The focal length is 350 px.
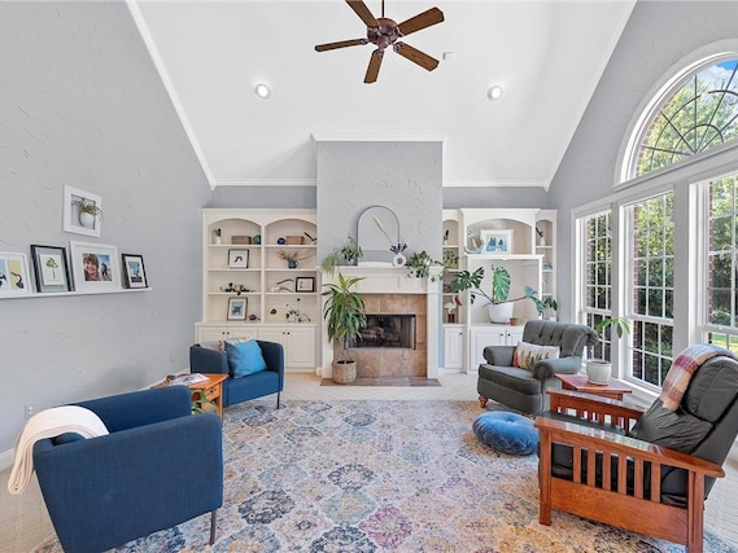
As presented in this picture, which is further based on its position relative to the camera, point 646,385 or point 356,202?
point 356,202

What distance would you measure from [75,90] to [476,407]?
15.6 feet

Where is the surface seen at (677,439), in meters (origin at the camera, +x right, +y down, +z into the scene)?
(1.53, 0.81, 1.70)

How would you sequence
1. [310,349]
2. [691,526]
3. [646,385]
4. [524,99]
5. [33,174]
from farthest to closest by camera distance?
1. [310,349]
2. [524,99]
3. [646,385]
4. [33,174]
5. [691,526]

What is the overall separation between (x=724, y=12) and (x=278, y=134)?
14.8 ft

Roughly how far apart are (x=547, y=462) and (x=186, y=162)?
5123 millimetres

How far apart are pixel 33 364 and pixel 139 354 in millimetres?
1120

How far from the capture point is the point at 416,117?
15.0 feet

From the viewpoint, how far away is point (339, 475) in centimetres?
243

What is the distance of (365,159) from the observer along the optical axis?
4800 mm

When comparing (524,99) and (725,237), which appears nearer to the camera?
(725,237)

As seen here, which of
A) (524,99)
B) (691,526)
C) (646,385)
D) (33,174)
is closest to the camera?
(691,526)

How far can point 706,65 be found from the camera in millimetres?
2859

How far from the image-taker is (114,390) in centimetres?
357

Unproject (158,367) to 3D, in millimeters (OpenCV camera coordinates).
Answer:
(-2458, 1063, 4232)

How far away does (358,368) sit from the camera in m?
4.87

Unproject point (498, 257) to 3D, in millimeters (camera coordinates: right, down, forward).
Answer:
(1821, -276, 4884)

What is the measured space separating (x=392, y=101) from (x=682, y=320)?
3.81 m

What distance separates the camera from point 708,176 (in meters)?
2.72

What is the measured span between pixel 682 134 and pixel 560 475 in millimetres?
3250

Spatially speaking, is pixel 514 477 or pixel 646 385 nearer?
pixel 514 477

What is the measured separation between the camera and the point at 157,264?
430 centimetres

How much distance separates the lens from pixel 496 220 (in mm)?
5317
